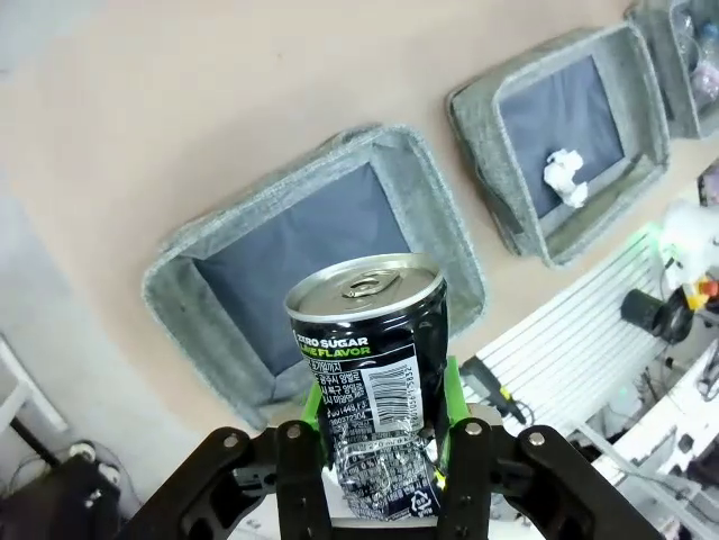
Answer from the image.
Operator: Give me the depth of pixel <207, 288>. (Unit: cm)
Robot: 40.2 centimetres
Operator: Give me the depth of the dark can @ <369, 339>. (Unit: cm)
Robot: 11.0 centimetres
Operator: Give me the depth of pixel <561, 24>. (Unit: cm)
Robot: 41.8 centimetres
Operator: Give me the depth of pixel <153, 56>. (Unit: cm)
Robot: 32.4 centimetres
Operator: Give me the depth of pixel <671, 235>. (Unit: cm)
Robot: 72.2 centimetres
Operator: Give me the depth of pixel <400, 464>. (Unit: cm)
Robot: 11.7 centimetres
